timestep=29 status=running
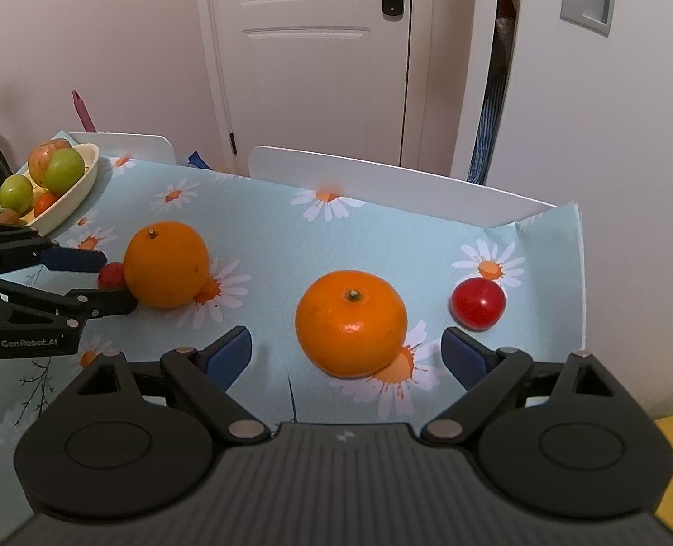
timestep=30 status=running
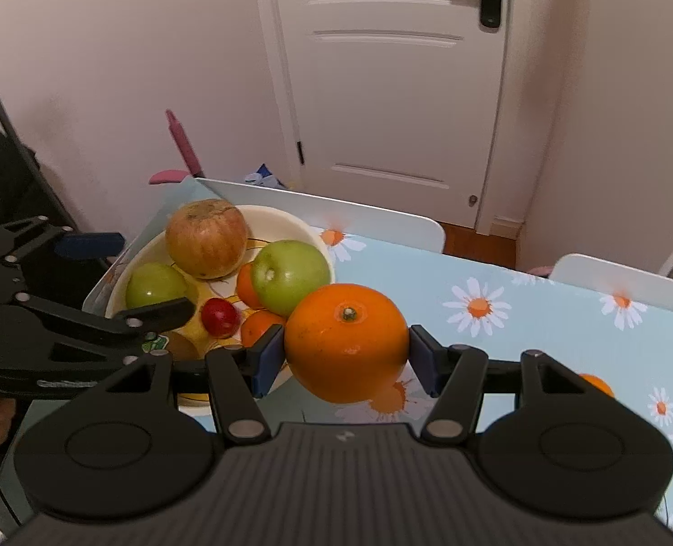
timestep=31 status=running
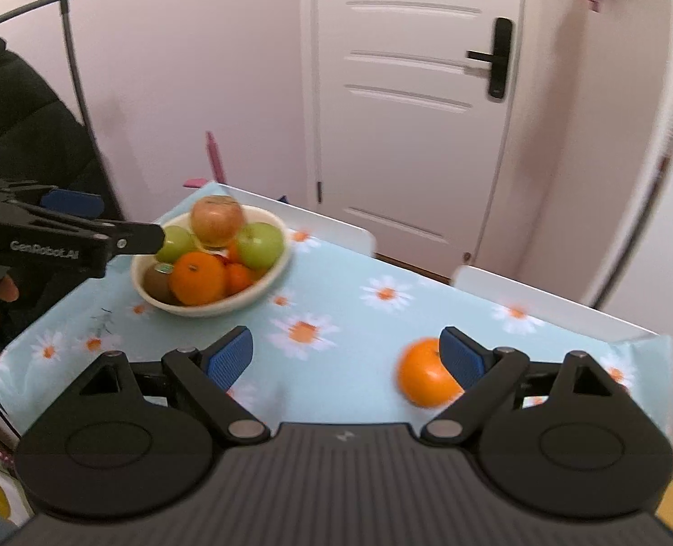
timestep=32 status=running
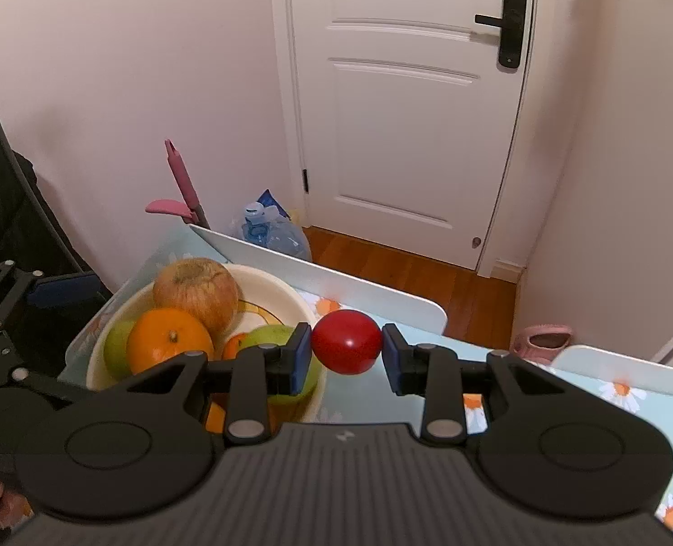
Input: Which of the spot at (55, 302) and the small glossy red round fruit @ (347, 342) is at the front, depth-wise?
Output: the small glossy red round fruit @ (347, 342)
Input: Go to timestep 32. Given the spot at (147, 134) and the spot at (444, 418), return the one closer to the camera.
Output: the spot at (444, 418)
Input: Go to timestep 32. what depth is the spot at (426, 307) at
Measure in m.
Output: about 0.260 metres
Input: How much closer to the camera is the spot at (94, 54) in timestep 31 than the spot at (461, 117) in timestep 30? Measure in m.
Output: 0.471 metres
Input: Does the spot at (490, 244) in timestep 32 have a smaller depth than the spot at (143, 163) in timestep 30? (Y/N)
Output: N
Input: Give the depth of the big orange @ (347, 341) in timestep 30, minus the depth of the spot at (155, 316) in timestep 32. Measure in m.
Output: -0.080 metres
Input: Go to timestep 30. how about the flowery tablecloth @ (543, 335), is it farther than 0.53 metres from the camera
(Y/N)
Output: N
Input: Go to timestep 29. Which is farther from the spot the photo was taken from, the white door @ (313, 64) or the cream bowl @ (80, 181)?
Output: the white door
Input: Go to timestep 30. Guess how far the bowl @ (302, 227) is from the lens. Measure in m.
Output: about 0.285 metres
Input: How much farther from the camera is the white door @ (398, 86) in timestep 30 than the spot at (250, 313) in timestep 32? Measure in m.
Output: 0.695 metres
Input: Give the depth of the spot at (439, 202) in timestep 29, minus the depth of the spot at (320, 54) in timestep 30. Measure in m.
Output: -0.737 metres
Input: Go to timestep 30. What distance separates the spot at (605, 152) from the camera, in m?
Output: about 0.464 metres
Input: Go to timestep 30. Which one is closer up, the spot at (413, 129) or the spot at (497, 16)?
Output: the spot at (497, 16)
